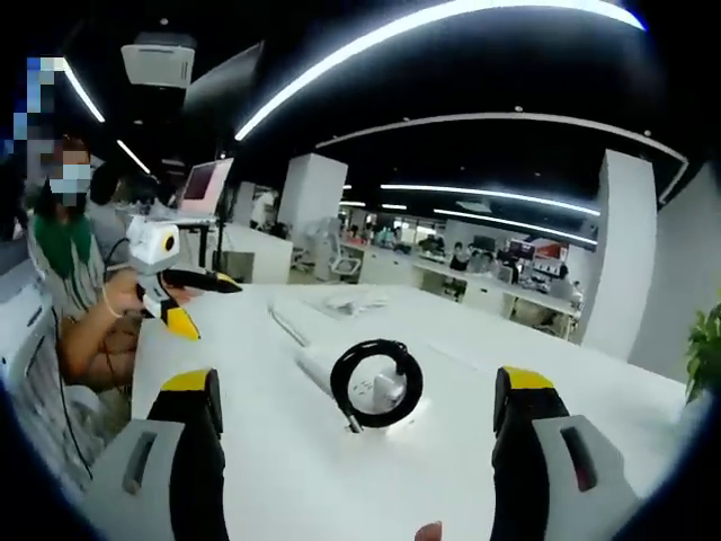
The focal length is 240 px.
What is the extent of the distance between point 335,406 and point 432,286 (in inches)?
119.08

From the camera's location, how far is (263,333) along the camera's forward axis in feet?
1.460

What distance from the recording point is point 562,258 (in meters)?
3.566

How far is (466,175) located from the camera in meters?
4.190

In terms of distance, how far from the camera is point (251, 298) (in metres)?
0.624

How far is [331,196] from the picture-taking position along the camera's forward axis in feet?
16.117

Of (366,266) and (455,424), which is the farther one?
(366,266)

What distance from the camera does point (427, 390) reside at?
1.138ft

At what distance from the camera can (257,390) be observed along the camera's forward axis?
27.7cm

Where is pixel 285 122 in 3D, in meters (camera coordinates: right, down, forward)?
(-1.363, -2.776, 3.701)

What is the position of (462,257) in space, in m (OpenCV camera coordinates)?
(1.466, -0.180, 3.137)

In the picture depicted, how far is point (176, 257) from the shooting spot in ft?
0.952

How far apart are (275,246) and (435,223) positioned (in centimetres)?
399.4

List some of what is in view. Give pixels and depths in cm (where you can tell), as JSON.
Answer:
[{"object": "strip", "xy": [316, 363], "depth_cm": 35.3}, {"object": "stand", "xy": [204, 241], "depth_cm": 91.3}, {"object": "cable coil", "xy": [337, 383]}, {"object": "person", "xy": [68, 259]}, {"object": "charger", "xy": [379, 391], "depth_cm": 24.1}]

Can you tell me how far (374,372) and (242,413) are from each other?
7.71 inches

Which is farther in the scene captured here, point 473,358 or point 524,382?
point 473,358

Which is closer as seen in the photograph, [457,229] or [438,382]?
[438,382]

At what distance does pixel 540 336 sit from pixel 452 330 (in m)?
0.428
